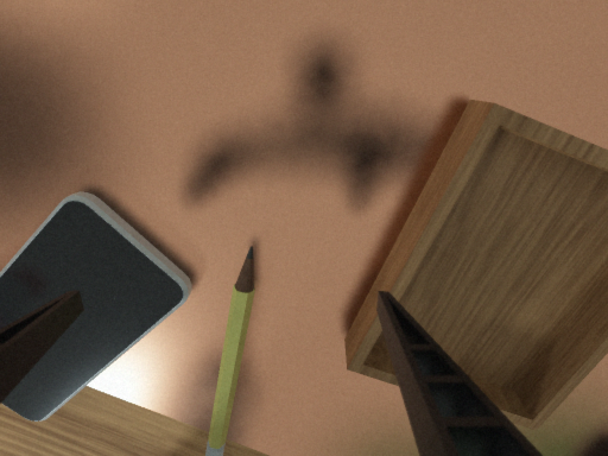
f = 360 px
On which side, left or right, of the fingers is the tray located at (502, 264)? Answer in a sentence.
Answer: To grasp the tray located at (502, 264), the jaws have to slide right.
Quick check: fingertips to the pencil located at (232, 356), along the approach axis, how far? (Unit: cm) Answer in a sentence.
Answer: The forward offset of the pencil located at (232, 356) from the gripper's fingertips along the gripper's axis is 4.3 centimetres.
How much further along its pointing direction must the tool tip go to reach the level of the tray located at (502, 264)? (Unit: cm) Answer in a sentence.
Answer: The forward offset of the tray located at (502, 264) from the gripper's fingertips along the gripper's axis is 4.2 centimetres.
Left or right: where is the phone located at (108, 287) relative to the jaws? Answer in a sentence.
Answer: Horizontally, the phone located at (108, 287) is offset from the gripper to the left.
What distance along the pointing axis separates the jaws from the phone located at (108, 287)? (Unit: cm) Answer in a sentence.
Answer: Measured along the approach axis, the fingertips are short of the phone located at (108, 287) by 4.7 centimetres.
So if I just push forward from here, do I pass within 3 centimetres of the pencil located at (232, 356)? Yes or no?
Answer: no
